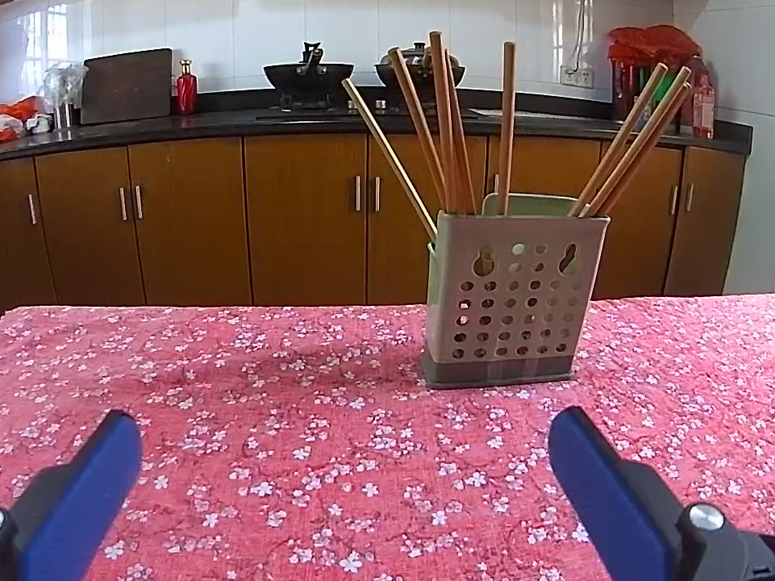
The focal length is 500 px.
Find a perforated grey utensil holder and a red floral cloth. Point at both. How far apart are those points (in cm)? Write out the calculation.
Perforated grey utensil holder: pixel (509, 292), depth ≈ 34.9 cm
Red floral cloth: pixel (347, 572), depth ≈ 21.9 cm
Gap across the image ≈ 18.1 cm
Depth gap = 34.9 - 21.9 = 13.0 cm
Total distance = sqrt(gap across the image^2 + depth gap^2) = sqrt(18.1^2 + 13.0^2) = 22.3 cm
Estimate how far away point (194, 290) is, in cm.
158.9
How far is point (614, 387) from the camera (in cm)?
36.5
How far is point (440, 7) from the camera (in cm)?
179.3
